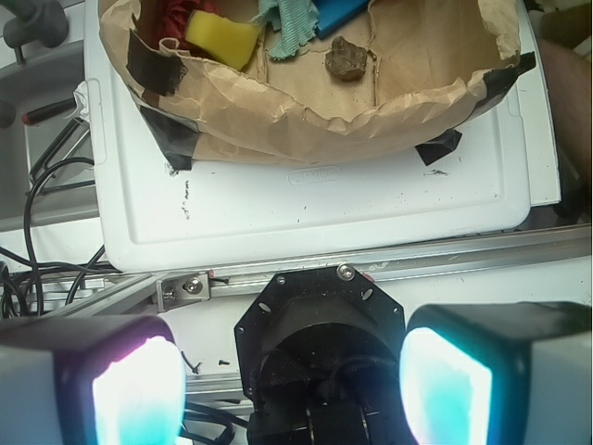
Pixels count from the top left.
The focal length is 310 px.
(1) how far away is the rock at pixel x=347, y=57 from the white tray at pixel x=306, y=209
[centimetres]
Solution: It's about 13.8 centimetres.
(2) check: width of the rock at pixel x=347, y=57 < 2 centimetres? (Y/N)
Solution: N
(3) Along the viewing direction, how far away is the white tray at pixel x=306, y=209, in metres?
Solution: I'd say 0.289 metres.
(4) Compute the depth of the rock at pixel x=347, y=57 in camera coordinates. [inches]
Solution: Estimated at 10.3 inches.
